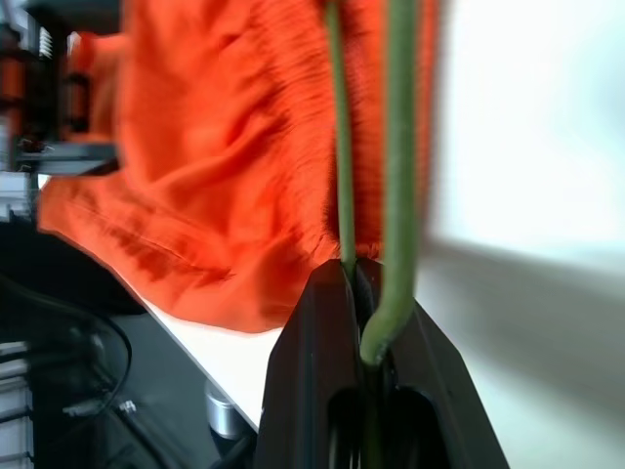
[request] How far off is the surface at [475, 254] from whoever took this picture, in cm?
[reply] 9.7
[request] At what distance from the camera does the surface at [303, 200] appear, in cm?
[reply] 10.9
[request] Is the distance from the camera to the surface at [520, 142] greater than the distance to the surface at [190, 237]? (yes/no)
[reply] no
[request] Could you estimate how far the surface at [107, 251] is from the camera, in cm?
[reply] 19.0
[request] Find the distance between the surface at [505, 224] and the camera. Give it in cm.
[reply] 9.2
